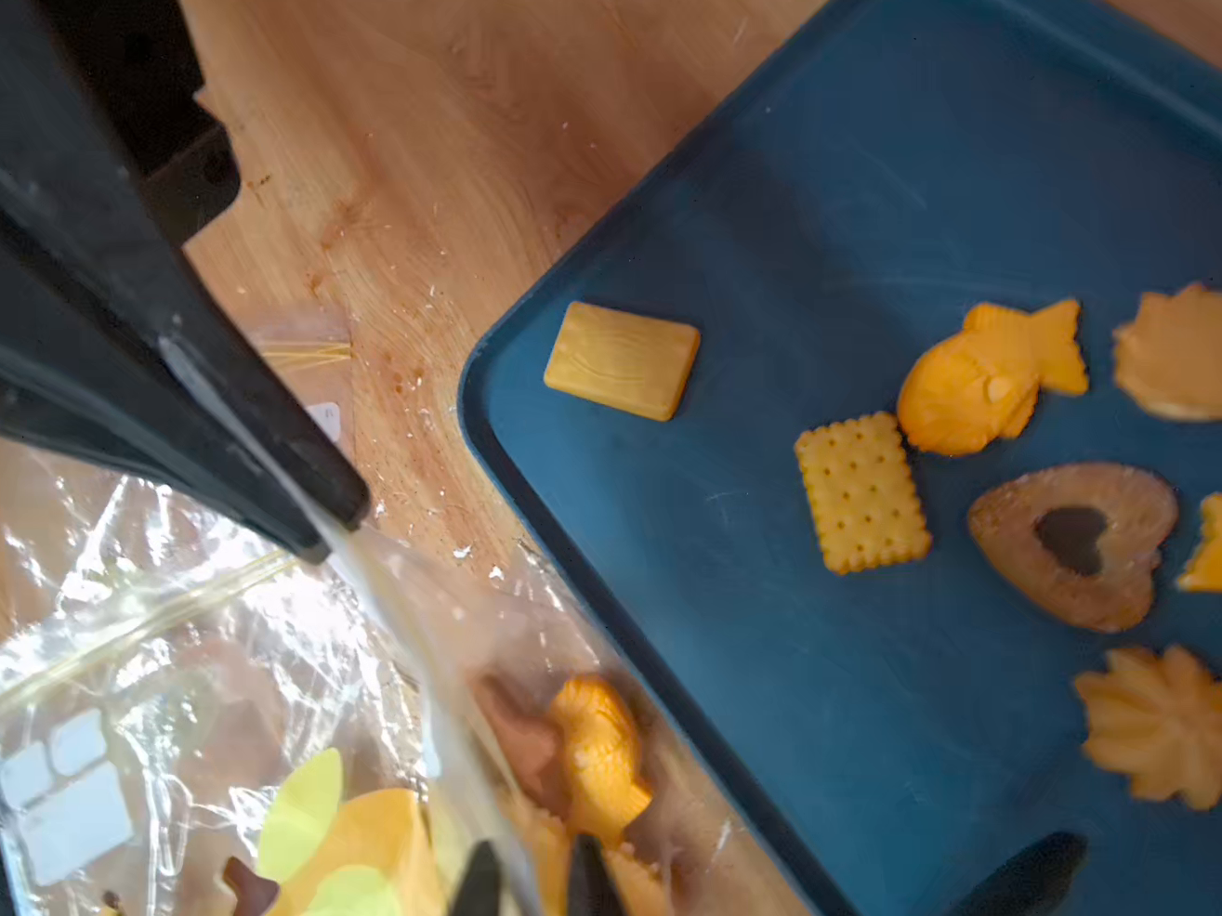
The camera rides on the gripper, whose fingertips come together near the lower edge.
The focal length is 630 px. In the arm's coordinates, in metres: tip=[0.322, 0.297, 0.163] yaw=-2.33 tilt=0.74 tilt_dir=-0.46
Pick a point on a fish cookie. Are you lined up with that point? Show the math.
Fish cookie: pixel (594, 745)
Spot straight below the gripper: (637, 760)
Gap right in the image ≈ -0.015 m
Gap up in the image ≈ 0.005 m
Image right, in the arm's axes = (cos(yaw), sin(yaw)) = (cos(-2.33), sin(-2.33)) = (-0.688, -0.725)
Image up, in the arm's axes = (-sin(yaw), cos(yaw)) = (0.725, -0.688)
Move = gap right × image right + gap up × image up = -0.015 × (-0.688, -0.725) + 0.005 × (0.725, -0.688) = (0.014, 0.007) m
New position = tip + move = (0.322, 0.297) + (0.014, 0.007) = (0.336, 0.304) m
Length of the move = √(0.014² + 0.007²) = 0.016 m
Lined up (within 0.02 m)? 0.016 < 0.02, so yes
